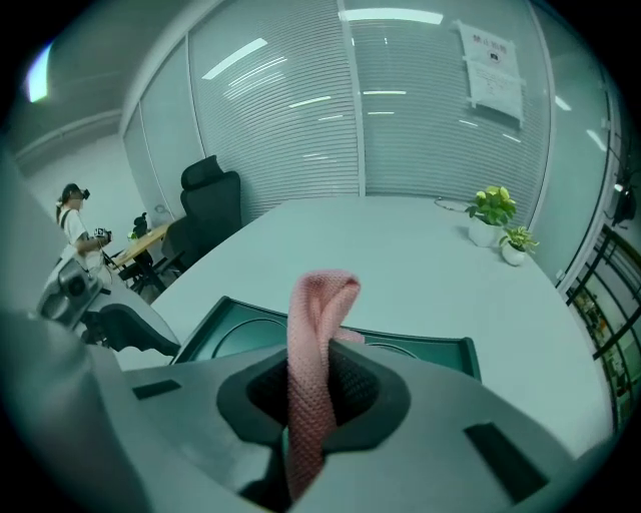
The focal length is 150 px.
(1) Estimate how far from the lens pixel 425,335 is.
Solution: I'd say 0.155 metres.
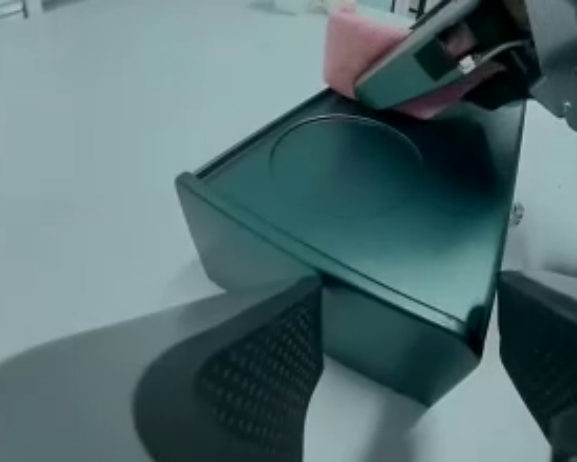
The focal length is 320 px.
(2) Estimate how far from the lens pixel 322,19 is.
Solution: I'd say 0.495 metres.
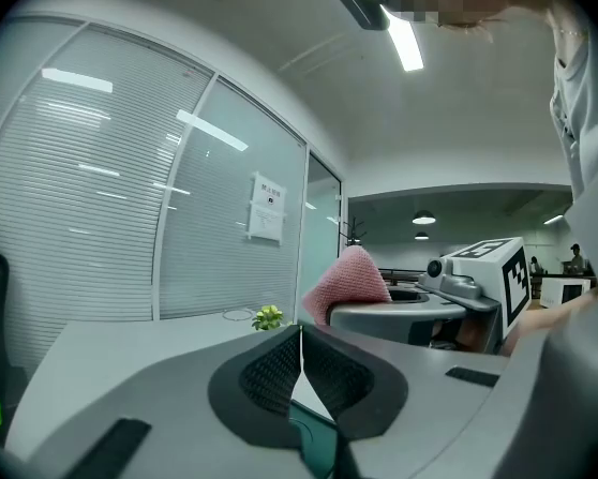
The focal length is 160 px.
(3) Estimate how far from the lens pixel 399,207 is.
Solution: I'd say 2.953 metres.
